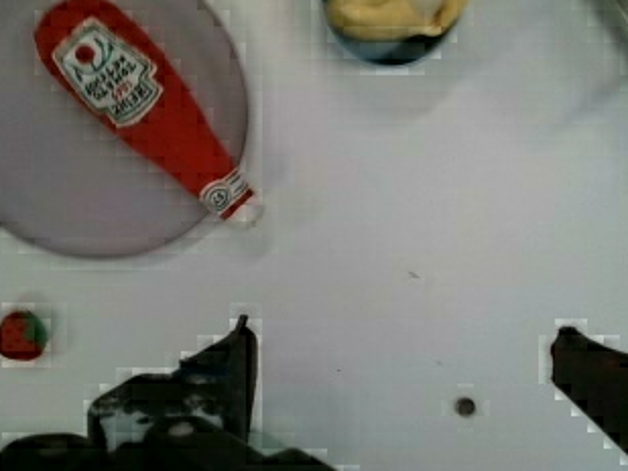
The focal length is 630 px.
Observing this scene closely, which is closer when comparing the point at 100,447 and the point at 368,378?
the point at 100,447

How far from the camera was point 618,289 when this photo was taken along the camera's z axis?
53.4 centimetres

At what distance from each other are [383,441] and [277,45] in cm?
34.0

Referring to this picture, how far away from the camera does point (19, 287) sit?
20.16 inches

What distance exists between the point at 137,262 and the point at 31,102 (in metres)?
0.15

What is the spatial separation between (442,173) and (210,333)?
239mm

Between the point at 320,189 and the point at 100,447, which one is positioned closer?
the point at 100,447

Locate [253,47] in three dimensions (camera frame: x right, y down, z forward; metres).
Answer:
(-0.052, -0.160, 0.531)

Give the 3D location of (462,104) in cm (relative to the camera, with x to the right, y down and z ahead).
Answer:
(12.8, -11.3, 54.9)

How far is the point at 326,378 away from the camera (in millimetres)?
516

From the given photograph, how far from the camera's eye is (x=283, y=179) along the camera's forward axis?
1.740 feet

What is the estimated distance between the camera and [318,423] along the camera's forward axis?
1.670 feet

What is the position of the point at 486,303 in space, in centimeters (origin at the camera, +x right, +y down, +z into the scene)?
(14.3, 5.7, 53.1)

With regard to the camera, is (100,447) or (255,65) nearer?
(100,447)

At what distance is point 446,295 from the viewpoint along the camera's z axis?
53.1 centimetres

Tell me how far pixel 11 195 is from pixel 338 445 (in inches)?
13.00

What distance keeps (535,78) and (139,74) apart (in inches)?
13.08

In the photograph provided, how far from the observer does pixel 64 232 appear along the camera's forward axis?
502mm

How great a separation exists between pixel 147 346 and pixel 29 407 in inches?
4.24

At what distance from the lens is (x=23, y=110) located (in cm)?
48.7

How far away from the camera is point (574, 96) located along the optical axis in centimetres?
55.3
